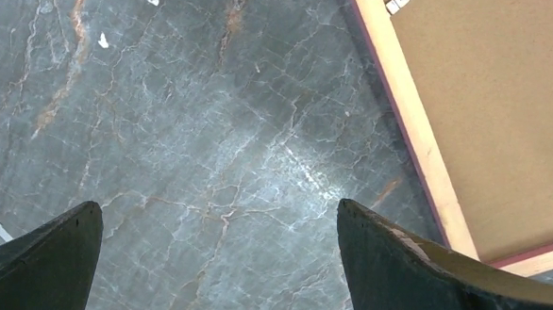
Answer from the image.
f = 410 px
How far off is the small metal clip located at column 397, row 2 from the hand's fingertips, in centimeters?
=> 19.6 centimeters
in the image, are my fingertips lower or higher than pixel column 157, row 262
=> Higher
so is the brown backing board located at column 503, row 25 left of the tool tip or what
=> Nope
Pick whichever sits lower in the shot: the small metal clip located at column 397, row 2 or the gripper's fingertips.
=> The gripper's fingertips
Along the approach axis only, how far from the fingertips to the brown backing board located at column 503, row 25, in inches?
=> 5.9 inches
